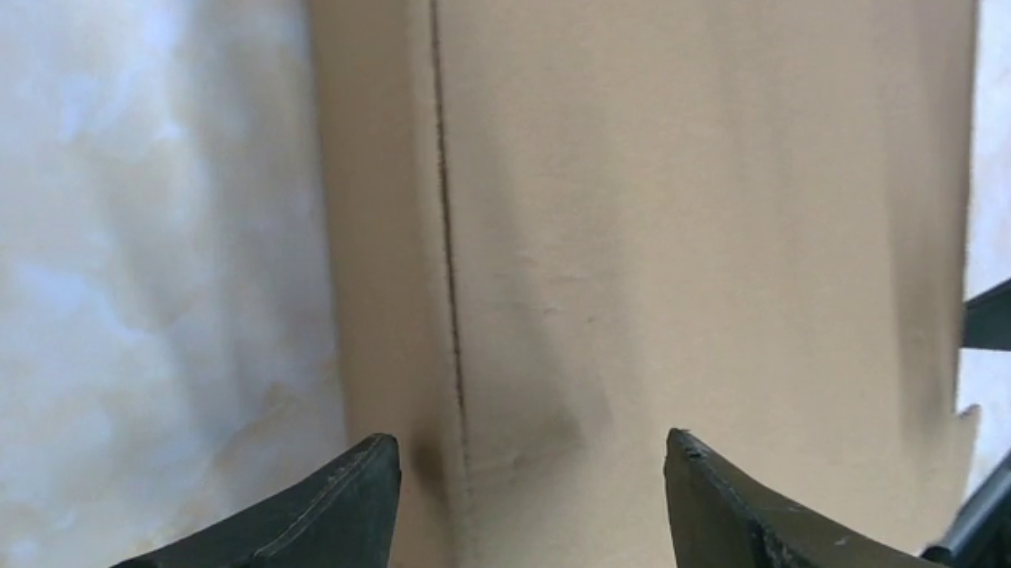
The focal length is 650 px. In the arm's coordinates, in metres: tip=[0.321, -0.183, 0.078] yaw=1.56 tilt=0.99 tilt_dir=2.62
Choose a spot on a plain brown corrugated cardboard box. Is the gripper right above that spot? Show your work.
Plain brown corrugated cardboard box: pixel (640, 202)
Going straight down, the gripper lands at: (527, 449)
Error right in the image ≈ 0.036 m
Error up in the image ≈ 0.060 m
Image right, in the arm's axes = (cos(yaw), sin(yaw)) = (cos(1.56), sin(1.56)) = (0.011, 1.000)
Image up, in the arm's axes = (-sin(yaw), cos(yaw)) = (-1.000, 0.011)
Move = error right * image right + error up * image up = 0.036 * (0.011, 1.000) + 0.060 * (-1.000, 0.011) = (-0.060, 0.037) m
Goal = tip + move = (0.321, -0.183) + (-0.060, 0.037) = (0.261, -0.146) m
Length of the move = sqrt((-0.060)^2 + 0.037^2) = 0.070 m
Lined up (within 0.02 m)? 0.070 >= 0.02, so no
